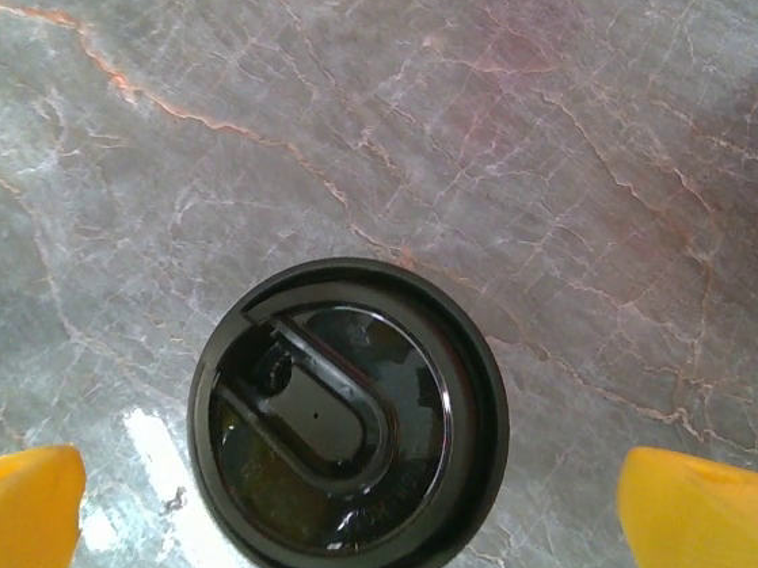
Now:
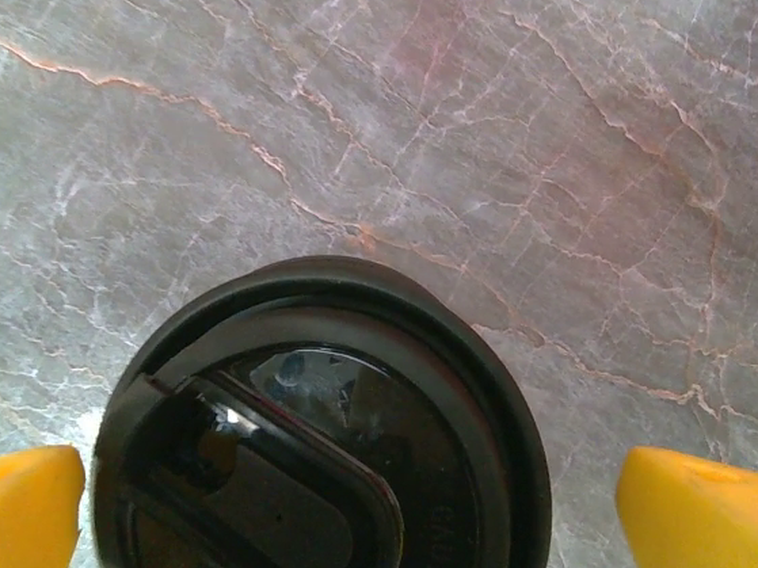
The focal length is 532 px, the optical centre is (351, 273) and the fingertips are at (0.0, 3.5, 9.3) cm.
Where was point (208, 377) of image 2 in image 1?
[281, 319]
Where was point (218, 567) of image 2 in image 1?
[272, 445]
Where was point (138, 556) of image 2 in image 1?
[221, 436]
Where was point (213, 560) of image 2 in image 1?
[269, 440]
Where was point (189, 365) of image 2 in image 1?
[270, 308]
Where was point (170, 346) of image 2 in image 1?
[257, 299]
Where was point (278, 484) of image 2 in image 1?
[318, 395]
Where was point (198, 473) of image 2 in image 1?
[264, 385]
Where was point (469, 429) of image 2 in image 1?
[449, 372]
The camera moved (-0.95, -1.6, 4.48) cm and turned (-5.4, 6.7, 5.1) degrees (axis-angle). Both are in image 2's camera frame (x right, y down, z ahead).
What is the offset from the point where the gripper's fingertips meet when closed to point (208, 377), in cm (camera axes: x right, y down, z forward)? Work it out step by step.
Same point in image 1: (281, 319)
Lens distortion: small
Corrected for the turn = (281, 319) rotated by (5.4, -6.7, -5.1) degrees = (219, 278)
Parallax in y = 278 - 377 = -99 px
Pixels from centre = 278 - 273 = 5 px
Depth = (focal length * move down - pixels from centre * move ahead) / parallax = (532 * (-1.6) - 5 * 4.48) / (-99) = (-851.2 - 22.4) / (-99) = -873.6 / (-99) = 8.8 cm
Right of the camera = (x - centre x) * depth / focal length = (208 - 351) * 8.8 / 532 = -2.4 cm
Down from the camera = (y - centre y) * depth / focal length = (377 - 273) * 8.8 / 532 = 1.7 cm
Offset = (right, down, depth) - fingertips = (-2.4, 1.7, 8.8) - (0.0, 3.5, 9.3) = (-2.4, -1.8, -0.5) cm
Between the fingers? no
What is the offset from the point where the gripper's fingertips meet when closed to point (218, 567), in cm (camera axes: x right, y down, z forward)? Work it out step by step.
Same point in image 1: (272, 445)
Lens distortion: small
Corrected for the turn = (272, 445) rotated by (5.4, -6.7, -5.1) degrees = (224, 403)
Parallax in y = 403 - 567 = -164 px
Pixels from centre = 403 - 273 = 130 px
Depth = (focal length * move down - pixels from centre * move ahead) / parallax = (532 * (-1.6) - 130 * 4.48) / (-164) = (-851.2 - 582.4) / (-164) = -1433.6 / (-164) = 8.7 cm
Right of the camera = (x - centre x) * depth / focal length = (218 - 351) * 8.7 / 532 = -2.2 cm
Down from the camera = (y - centre y) * depth / focal length = (567 - 273) * 8.7 / 532 = 4.8 cm
Offset = (right, down, depth) - fingertips = (-2.2, 4.8, 8.7) - (0.0, 3.5, 9.3) = (-2.2, 1.3, -0.6) cm
Between the fingers? maybe
